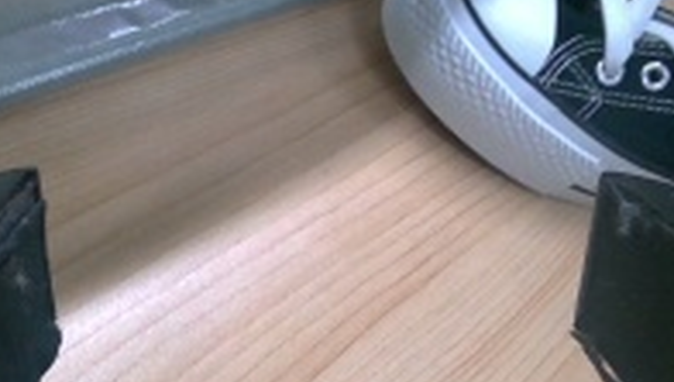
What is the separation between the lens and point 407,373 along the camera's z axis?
224 mm

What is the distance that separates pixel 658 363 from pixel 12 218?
0.081m

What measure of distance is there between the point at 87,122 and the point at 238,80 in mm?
56

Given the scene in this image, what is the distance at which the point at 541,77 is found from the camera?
0.850 ft

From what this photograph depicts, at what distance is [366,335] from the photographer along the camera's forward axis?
0.735 feet

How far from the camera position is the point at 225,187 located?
0.229m

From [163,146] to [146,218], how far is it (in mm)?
27

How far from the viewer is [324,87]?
0.887ft

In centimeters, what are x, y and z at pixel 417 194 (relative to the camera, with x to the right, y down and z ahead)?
(2.7, 0.1, 26.3)

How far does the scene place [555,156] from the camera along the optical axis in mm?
269

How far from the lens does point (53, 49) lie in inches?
8.70

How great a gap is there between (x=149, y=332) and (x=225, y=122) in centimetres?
7.8

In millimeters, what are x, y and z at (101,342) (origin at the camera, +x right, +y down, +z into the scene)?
(-61, 39, 187)

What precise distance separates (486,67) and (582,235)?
0.263 ft

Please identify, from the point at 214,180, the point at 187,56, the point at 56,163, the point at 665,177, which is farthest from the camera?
the point at 665,177

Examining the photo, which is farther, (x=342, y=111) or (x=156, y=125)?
(x=342, y=111)

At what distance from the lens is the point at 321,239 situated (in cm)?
23.5

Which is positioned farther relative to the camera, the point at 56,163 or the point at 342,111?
the point at 342,111

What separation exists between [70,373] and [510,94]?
165 mm

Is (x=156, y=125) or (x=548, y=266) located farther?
(x=548, y=266)

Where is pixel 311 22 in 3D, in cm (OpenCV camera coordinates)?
(-1.1, -6.3, 28.5)

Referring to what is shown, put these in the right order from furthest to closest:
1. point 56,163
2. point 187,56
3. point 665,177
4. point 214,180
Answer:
1. point 665,177
2. point 187,56
3. point 214,180
4. point 56,163

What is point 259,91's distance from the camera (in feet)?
0.839
